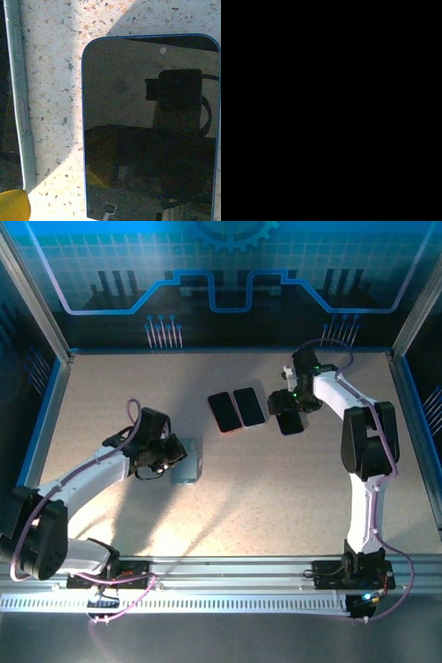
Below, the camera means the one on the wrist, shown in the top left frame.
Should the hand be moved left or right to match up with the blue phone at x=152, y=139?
right
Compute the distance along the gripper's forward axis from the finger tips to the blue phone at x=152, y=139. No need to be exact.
0.03 m
